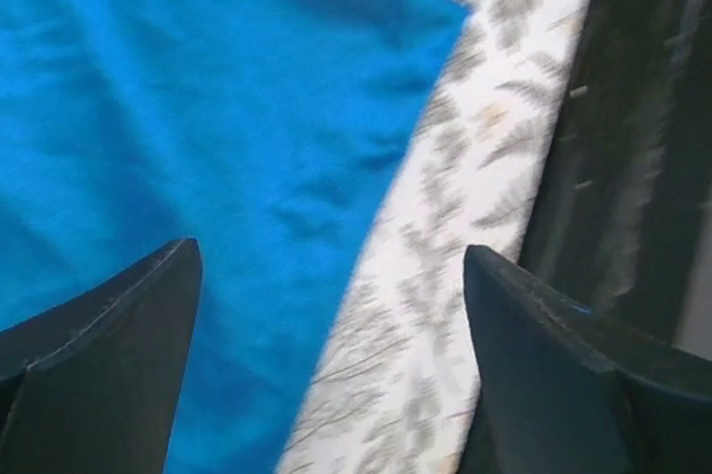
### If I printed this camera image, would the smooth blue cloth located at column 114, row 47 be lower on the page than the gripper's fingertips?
No.

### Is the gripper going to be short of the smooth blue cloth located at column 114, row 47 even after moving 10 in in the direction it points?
No.

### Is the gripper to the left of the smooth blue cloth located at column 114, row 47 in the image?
No.

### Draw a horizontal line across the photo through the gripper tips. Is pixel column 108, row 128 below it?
No.

